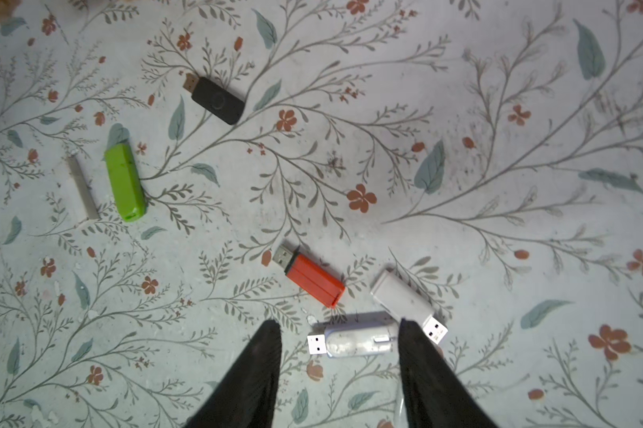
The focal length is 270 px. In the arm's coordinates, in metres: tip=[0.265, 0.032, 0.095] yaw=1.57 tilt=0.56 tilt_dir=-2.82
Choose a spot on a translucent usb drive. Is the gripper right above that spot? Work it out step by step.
Translucent usb drive: at (354, 340)
Where the gripper would land: (365, 275)
Error right in the image ≈ -0.007 m
Error up in the image ≈ -0.036 m
Image right, in the arm's axes = (cos(yaw), sin(yaw)) = (cos(1.57), sin(1.57)) = (0.001, 1.000)
Image up, in the arm's axes = (-sin(yaw), cos(yaw)) = (-1.000, 0.001)
Move = error right × image right + error up × image up = -0.007 × (0.001, 1.000) + (-0.036) × (-1.000, 0.001) = (0.036, -0.007) m
Goal = tip + move = (0.265, 0.032) + (0.036, -0.007) = (0.301, 0.025) m
Length of the move = √(0.036² + (-0.007)²) = 0.037 m
Lined up (within 0.02 m)? 0.037 ≥ 0.02, so no
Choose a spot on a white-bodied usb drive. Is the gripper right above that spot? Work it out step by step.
White-bodied usb drive: at (402, 299)
Where the gripper would land: (365, 275)
Error right in the image ≈ 0.024 m
Error up in the image ≈ -0.010 m
Image right, in the arm's axes = (cos(yaw), sin(yaw)) = (cos(1.57), sin(1.57)) = (0.001, 1.000)
Image up, in the arm's axes = (-sin(yaw), cos(yaw)) = (-1.000, 0.001)
Move = error right × image right + error up × image up = 0.024 × (0.001, 1.000) + (-0.010) × (-1.000, 0.001) = (0.010, 0.024) m
Goal = tip + move = (0.265, 0.032) + (0.010, 0.024) = (0.275, 0.056) m
Length of the move = √(0.010² + 0.024²) = 0.026 m
Lined up (within 0.02 m)? 0.026 ≥ 0.02, so no
